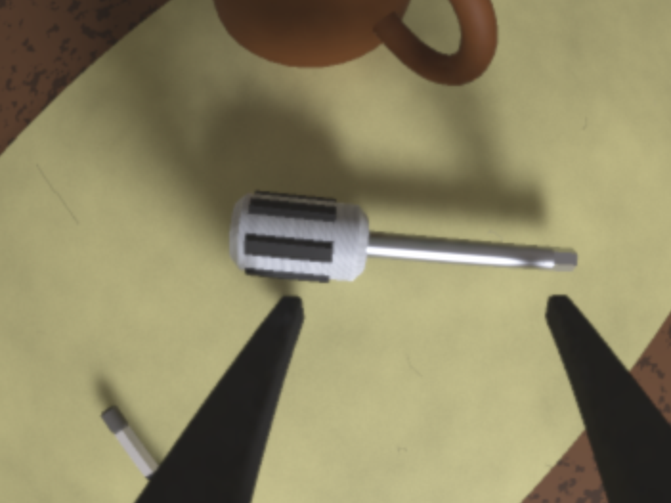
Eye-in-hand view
What is the depth value of the pencil at pixel [148, 465] (cm)?
14.7 cm
What is the depth value of the screwdriver at pixel [345, 241] (cm)?
13.8 cm
What is the depth value of the surface at [134, 230] (cm)?
15.8 cm
What is the depth value of the surface at [178, 358] (cm)?
15.7 cm
What is the depth value of the surface at [484, 104] (cm)?
16.9 cm
What is the depth value of the surface at [383, 291] (cm)?
16.2 cm
The surface at [425, 60] is how far from the camera (cm)?
13.9 cm
